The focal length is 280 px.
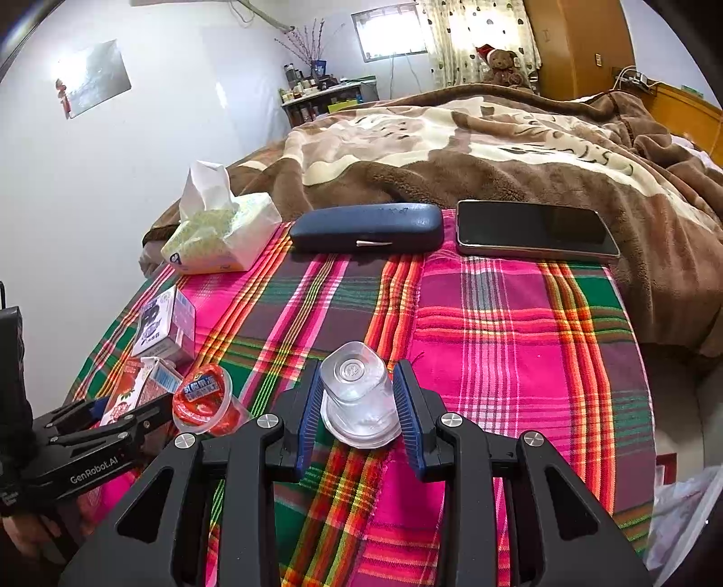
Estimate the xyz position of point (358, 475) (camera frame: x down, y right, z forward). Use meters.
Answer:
(0.087, 0.002, 0.118)

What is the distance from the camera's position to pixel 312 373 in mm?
106

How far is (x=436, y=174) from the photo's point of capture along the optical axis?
377 mm

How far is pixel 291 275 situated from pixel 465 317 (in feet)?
0.513

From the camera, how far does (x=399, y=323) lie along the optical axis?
180 millimetres

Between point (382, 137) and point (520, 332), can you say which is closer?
point (520, 332)

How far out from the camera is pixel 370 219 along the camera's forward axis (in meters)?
0.237

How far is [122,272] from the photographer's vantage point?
3.158 feet

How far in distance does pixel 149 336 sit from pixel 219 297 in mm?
87

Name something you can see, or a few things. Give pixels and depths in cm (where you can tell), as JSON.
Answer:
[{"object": "cloth", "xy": [506, 343], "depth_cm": 14.7}, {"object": "jelly cup", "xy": [204, 402], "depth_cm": 13.5}, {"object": "blueberry carton", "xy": [167, 325], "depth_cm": 18.7}, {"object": "glasses case", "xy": [366, 228]}, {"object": "blanket", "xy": [497, 140], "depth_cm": 57.6}, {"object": "small clear plastic cup", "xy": [357, 398]}]

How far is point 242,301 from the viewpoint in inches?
9.62

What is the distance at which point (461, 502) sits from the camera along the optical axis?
4.6 centimetres

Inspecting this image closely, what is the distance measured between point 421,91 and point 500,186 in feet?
7.279

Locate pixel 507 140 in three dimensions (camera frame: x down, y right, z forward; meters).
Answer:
(-0.424, 0.408, 0.570)

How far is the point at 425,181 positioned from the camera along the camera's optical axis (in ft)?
1.214

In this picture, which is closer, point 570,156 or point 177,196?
point 570,156

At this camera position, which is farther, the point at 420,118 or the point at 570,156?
the point at 420,118

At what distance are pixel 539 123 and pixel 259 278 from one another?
0.983 m
